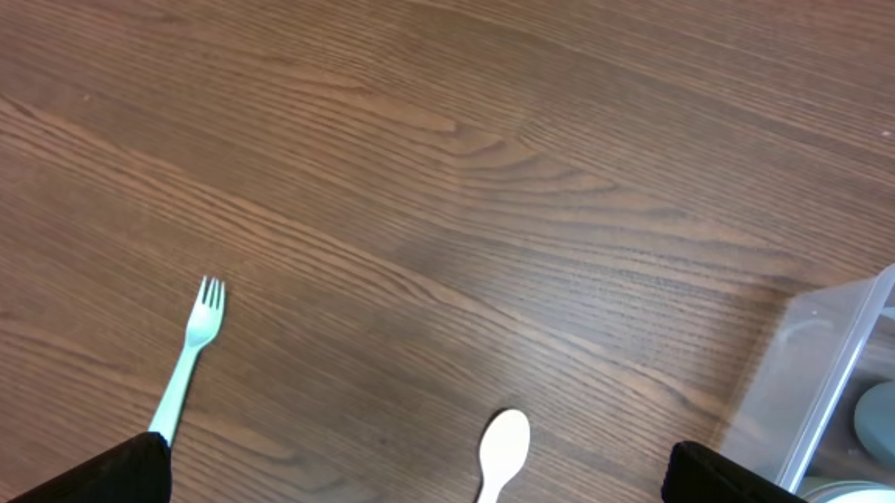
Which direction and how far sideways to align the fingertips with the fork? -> left 16.6 centimeters
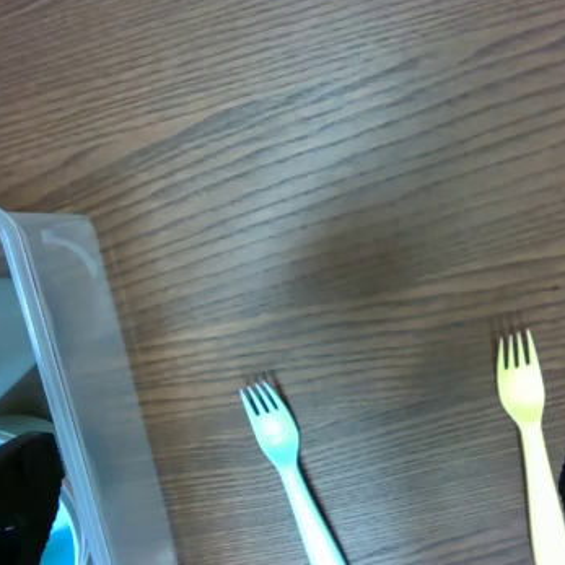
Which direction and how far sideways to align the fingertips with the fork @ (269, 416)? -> left 2.1 centimeters
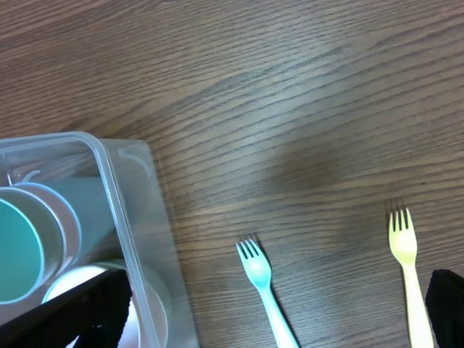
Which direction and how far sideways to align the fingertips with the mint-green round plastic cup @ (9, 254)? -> left 18.1 centimeters
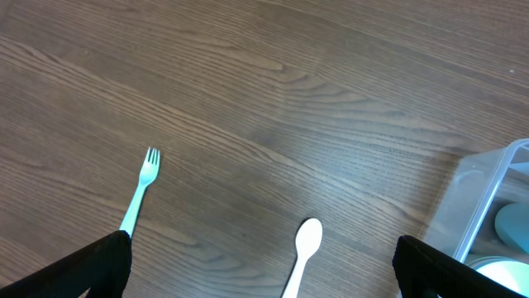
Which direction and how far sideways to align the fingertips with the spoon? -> right 6.0 centimeters
